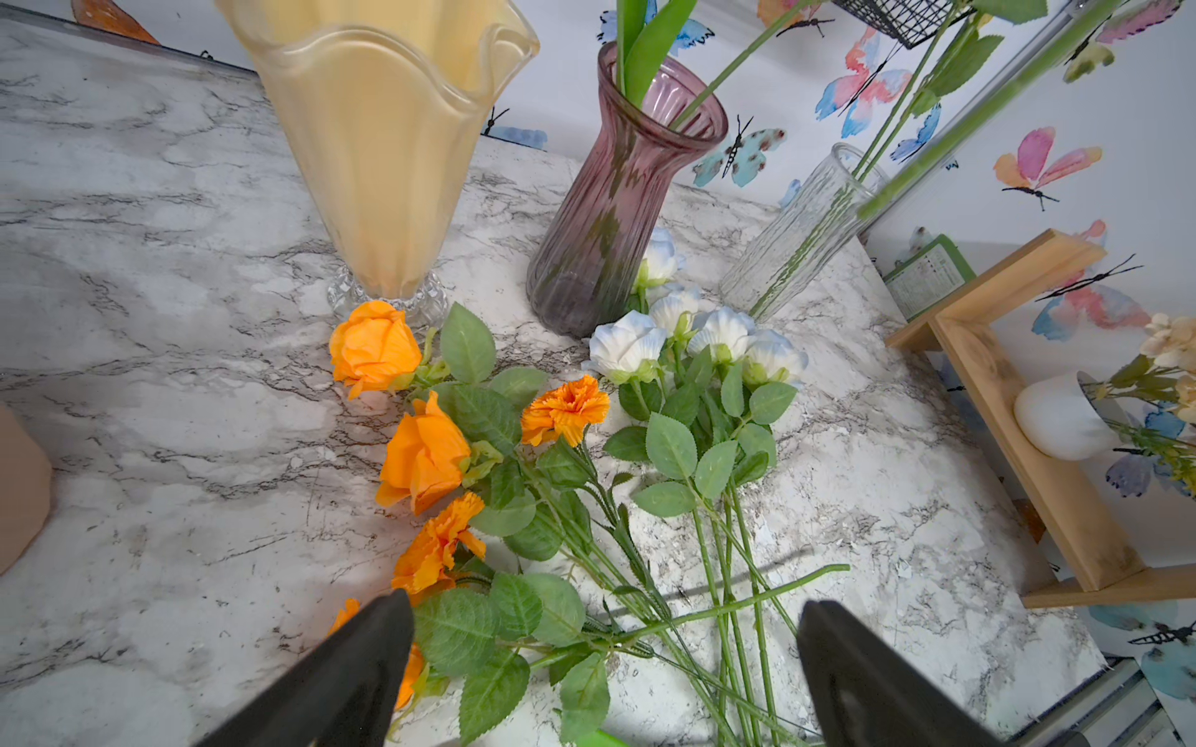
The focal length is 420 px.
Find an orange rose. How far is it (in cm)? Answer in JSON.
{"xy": [371, 346], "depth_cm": 29.3}
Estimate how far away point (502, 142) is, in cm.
53.1
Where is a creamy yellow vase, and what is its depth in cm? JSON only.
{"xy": [384, 76], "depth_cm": 17.6}
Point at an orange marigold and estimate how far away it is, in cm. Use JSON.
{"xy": [575, 406], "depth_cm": 30.4}
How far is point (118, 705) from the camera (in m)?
0.212
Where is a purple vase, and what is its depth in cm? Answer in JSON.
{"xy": [583, 268], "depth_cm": 36.3}
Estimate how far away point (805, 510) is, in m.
0.442
